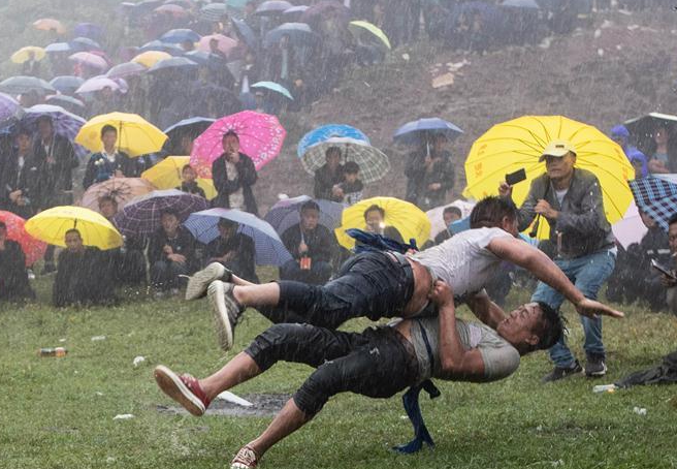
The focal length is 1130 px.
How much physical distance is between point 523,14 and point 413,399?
66.1ft

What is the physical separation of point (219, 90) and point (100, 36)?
11.8m

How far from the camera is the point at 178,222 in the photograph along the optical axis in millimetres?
14870

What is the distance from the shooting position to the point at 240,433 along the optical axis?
25.1 feet

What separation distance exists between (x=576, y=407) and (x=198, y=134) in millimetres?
9511

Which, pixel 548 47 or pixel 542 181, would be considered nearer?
pixel 542 181

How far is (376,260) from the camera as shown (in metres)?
6.47

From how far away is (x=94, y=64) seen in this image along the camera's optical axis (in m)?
26.1

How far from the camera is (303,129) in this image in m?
22.9

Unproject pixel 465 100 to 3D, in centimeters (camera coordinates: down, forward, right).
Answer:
(-286, 2404, 272)

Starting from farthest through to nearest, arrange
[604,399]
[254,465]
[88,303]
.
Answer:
[88,303], [604,399], [254,465]

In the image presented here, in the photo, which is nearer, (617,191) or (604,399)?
(604,399)

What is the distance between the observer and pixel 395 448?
6.86 m

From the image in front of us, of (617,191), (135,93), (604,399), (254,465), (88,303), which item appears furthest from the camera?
(135,93)

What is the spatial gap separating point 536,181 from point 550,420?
2.72m

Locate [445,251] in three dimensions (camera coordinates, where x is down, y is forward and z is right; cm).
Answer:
(10, 672, 64)

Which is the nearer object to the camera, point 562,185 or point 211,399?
point 211,399

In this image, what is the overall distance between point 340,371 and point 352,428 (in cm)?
157

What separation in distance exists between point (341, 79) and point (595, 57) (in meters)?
5.89

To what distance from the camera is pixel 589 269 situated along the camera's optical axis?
31.0ft

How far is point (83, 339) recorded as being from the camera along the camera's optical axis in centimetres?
1282

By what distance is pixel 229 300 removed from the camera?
6.09m

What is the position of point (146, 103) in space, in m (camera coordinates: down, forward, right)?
(-2.71, 23.18, -3.99)
